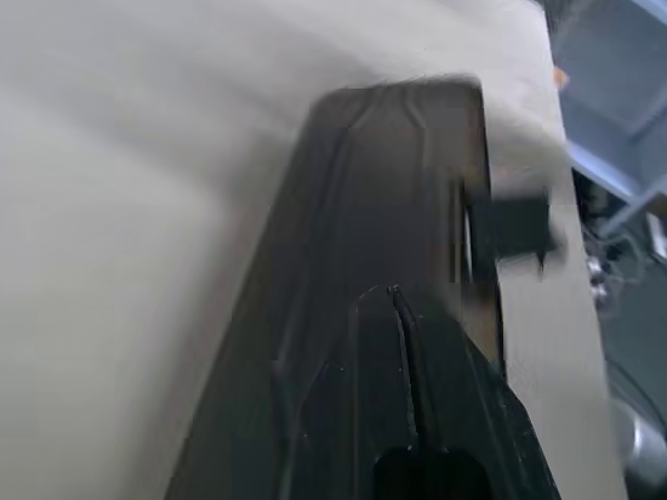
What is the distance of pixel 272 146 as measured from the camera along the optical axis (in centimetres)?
23.5

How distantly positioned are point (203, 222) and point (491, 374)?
15.2 centimetres

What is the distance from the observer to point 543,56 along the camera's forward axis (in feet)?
1.65

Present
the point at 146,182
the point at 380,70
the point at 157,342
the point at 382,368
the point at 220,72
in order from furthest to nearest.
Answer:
the point at 380,70 > the point at 220,72 > the point at 146,182 > the point at 157,342 > the point at 382,368

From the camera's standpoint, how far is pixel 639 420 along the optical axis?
37.9 centimetres

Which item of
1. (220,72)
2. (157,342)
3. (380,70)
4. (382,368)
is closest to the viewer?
(382,368)

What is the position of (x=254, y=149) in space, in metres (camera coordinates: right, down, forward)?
(-0.037, -0.047, 0.230)

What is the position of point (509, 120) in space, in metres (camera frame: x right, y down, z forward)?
(0.139, -0.102, 0.373)

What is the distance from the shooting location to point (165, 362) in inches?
6.10

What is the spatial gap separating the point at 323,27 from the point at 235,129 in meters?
0.15

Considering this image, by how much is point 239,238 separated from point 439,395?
5.74 inches

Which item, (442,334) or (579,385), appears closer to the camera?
(442,334)

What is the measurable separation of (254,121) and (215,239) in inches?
3.15

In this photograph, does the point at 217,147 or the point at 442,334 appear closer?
the point at 442,334

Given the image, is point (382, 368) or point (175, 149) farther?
point (175, 149)

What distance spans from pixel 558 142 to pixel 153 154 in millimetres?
320

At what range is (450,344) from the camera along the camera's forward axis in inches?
2.71

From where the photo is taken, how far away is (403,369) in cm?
6.4

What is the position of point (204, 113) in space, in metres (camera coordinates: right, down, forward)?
(-0.063, -0.066, 0.237)

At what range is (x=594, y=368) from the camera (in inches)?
9.54

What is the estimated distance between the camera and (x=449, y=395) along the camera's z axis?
6.1 cm

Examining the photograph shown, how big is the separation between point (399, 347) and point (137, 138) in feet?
0.60

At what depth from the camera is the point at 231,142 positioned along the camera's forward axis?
0.23 m
